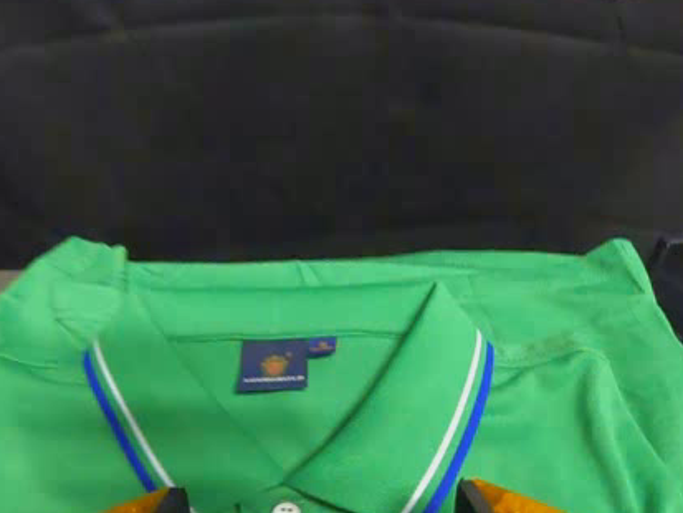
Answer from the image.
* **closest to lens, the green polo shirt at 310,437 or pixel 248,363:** green polo shirt at 310,437
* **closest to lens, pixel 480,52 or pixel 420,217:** pixel 480,52
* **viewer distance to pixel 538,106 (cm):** 68
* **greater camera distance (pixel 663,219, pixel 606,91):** pixel 663,219
